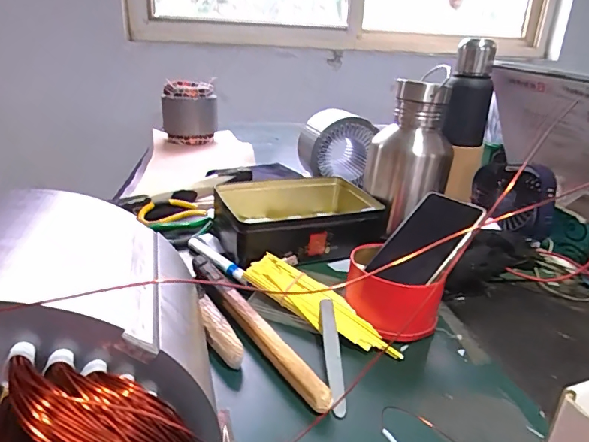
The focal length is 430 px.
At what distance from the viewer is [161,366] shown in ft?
0.495

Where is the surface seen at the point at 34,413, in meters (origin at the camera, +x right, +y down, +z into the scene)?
(-0.072, 0.053, 0.119)

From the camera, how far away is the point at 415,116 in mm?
602

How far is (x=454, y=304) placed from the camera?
0.531m

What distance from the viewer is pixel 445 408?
371 millimetres

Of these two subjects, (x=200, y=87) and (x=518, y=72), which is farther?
(x=200, y=87)

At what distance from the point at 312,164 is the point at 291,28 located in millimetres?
1120

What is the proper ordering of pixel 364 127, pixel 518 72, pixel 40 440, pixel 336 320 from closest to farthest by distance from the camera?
pixel 40 440, pixel 336 320, pixel 518 72, pixel 364 127

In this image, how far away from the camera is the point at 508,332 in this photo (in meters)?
0.492

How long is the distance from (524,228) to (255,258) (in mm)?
407

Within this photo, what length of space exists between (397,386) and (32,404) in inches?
13.16

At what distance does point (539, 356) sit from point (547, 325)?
0.223 feet

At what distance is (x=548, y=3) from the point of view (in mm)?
2063

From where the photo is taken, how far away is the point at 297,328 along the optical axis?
0.455 m

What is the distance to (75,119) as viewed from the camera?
1.868 m

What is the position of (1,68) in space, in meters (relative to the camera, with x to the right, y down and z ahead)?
(-1.186, -0.615, 1.752)

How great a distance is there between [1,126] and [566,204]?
2.012 meters

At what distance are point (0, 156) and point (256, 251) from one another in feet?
5.692

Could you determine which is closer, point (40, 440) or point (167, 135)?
point (40, 440)

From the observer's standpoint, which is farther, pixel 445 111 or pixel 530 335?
pixel 445 111

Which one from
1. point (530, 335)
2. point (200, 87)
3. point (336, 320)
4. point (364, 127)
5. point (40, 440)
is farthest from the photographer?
point (200, 87)

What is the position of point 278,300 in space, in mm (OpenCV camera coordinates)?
(-18, 87, 475)

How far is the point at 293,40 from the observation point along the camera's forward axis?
5.945ft
